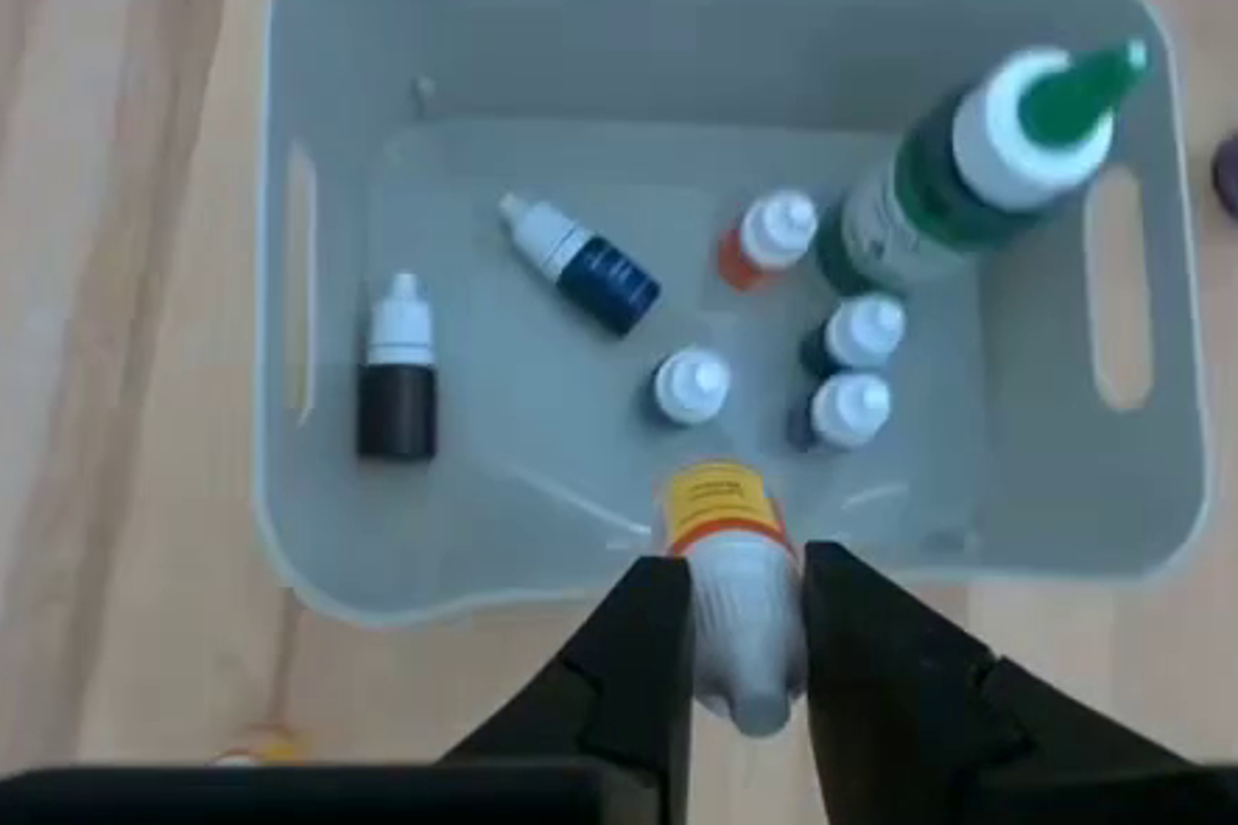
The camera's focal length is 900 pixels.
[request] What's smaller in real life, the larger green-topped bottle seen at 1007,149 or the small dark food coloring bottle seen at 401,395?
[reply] the small dark food coloring bottle
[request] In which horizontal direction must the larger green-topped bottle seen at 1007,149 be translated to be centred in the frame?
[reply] left
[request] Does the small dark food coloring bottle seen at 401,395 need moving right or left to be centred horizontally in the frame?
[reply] right
